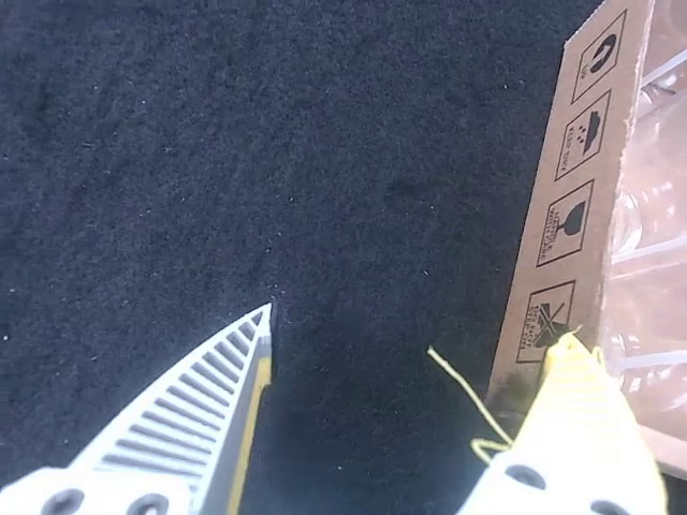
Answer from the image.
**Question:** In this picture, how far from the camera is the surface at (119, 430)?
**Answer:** Approximately 8.8 cm

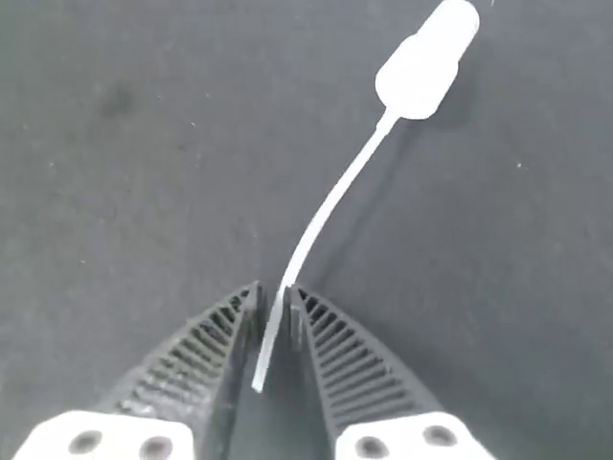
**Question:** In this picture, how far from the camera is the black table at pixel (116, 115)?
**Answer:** Approximately 15.3 cm

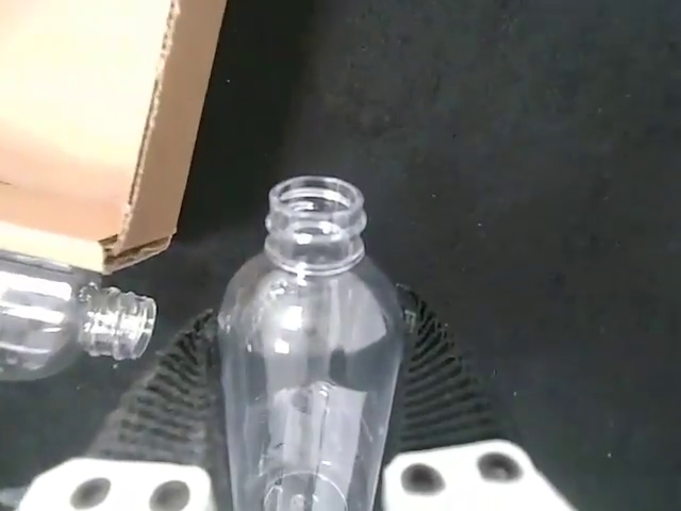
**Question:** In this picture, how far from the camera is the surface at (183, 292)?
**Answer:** Approximately 16.6 cm

